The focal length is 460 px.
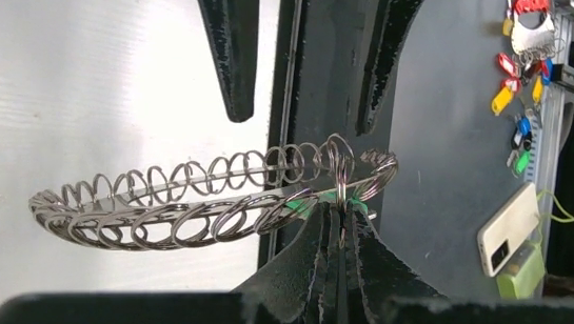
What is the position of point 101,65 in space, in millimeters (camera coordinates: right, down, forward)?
(-124, -65, 327)

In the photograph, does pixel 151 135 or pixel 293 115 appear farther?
pixel 293 115

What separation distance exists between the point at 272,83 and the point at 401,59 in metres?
0.173

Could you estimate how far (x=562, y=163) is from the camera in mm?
912

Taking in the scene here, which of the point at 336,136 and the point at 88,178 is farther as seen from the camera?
the point at 336,136

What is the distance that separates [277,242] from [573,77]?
0.631 meters

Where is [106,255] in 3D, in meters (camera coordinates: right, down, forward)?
(-0.125, 0.066, 0.341)

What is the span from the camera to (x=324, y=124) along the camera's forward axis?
0.443m

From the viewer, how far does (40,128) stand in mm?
311

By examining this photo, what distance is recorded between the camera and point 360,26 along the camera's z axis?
45.7cm

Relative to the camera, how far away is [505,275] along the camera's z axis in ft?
2.129

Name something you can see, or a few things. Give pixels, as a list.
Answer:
- keyring (191, 208)

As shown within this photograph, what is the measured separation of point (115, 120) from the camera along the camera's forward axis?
1.100 feet

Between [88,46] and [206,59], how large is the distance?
8.3 centimetres

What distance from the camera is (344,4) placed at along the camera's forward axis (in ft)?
1.452

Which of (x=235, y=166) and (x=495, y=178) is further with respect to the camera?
(x=495, y=178)

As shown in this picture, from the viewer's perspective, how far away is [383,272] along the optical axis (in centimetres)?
8.6

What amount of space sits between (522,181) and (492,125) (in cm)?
13.5
